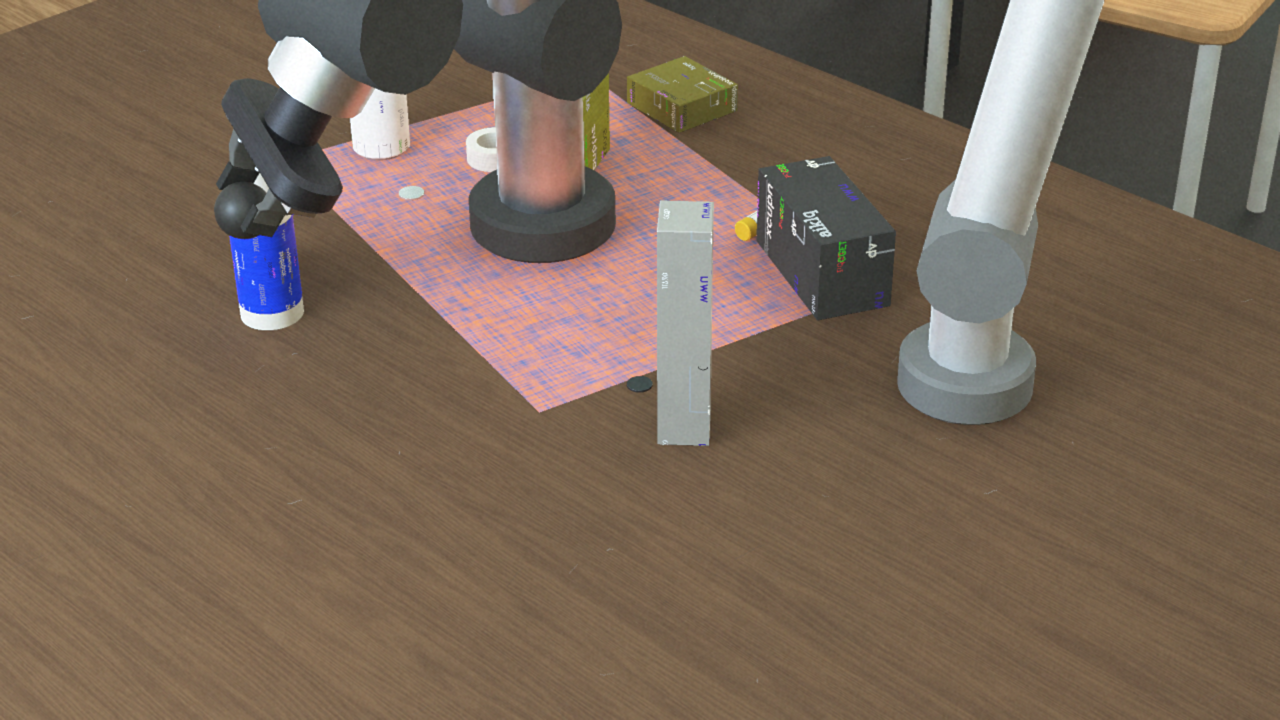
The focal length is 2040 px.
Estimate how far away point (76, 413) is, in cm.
156.2
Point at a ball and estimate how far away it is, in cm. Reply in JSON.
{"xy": [237, 207], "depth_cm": 148.6}
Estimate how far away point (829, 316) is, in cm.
166.3
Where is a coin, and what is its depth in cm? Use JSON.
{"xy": [639, 384], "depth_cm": 158.5}
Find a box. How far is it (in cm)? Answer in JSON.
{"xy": [682, 94], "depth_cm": 193.5}
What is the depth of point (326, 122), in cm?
146.2
